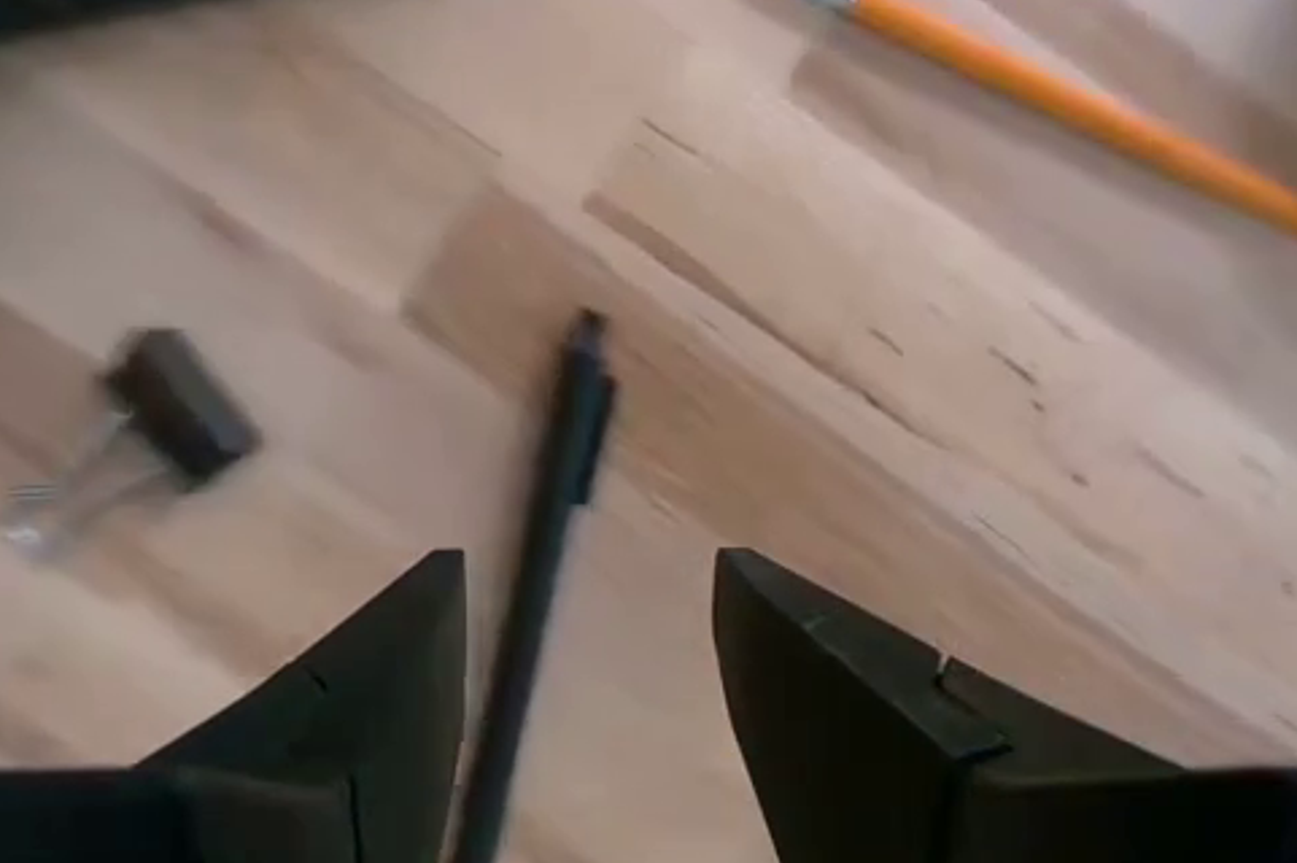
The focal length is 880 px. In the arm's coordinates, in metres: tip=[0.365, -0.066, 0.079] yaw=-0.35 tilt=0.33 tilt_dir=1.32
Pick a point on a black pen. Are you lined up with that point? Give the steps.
Black pen: pixel (578, 413)
Going straight down, the gripper lands at: (582, 504)
Offset right in the picture ≈ -0.001 m
Offset up in the picture ≈ 0.020 m
Picture right, in the arm's axes = (cos(yaw), sin(yaw)) = (cos(-0.35), sin(-0.35)) = (0.939, -0.343)
Picture up, in the arm's axes = (-sin(yaw), cos(yaw)) = (0.343, 0.939)
Move = offset right · picture right + offset up · picture up = -0.001 · (0.939, -0.343) + 0.020 · (0.343, 0.939) = (0.006, 0.019) m
Target = tip + move = (0.365, -0.066) + (0.006, 0.019) = (0.371, -0.047) m
Length of the move = √(0.006² + 0.019²) = 0.01992 m
Lined up (within 0.02 m)? 0.01992 < 0.02, so yes
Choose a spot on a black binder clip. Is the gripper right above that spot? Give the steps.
Black binder clip: pixel (171, 411)
Going straight down, the gripper lands at: (582, 504)
Offset right in the picture ≈ -0.087 m
Offset up in the picture ≈ 0.020 m
Picture right, in the arm's axes = (cos(yaw), sin(yaw)) = (cos(-0.35), sin(-0.35)) = (0.939, -0.343)
Picture up, in the arm's axes = (-sin(yaw), cos(yaw)) = (0.343, 0.939)
Move = offset right · picture right + offset up · picture up = -0.087 · (0.939, -0.343) + 0.020 · (0.343, 0.939) = (-0.075, 0.049) m
Target = tip + move = (0.365, -0.066) + (-0.075, 0.049) = (0.290, -0.017) m
Length of the move = √((-0.075)² + 0.049²) = 0.090 m
Lined up (within 0.02 m)? 0.090 ≥ 0.02, so no
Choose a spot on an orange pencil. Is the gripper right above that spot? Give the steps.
Orange pencil: pixel (1274, 195)
Going straight down, the gripper lands at: (582, 504)
Offset right in the picture ≈ 0.160 m
Offset up in the picture ≈ 0.071 m
Picture right, in the arm's axes = (cos(yaw), sin(yaw)) = (cos(-0.35), sin(-0.35)) = (0.939, -0.343)
Picture up, in the arm's axes = (-sin(yaw), cos(yaw)) = (0.343, 0.939)
Move = offset right · picture right + offset up · picture up = 0.160 · (0.939, -0.343) + 0.071 · (0.343, 0.939) = (0.175, 0.012) m
Target = tip + move = (0.365, -0.066) + (0.175, 0.012) = (0.540, -0.054) m
Length of the move = √(0.175² + 0.012²) = 0.175 m
Lined up (within 0.02 m)? 0.175 ≥ 0.02, so no
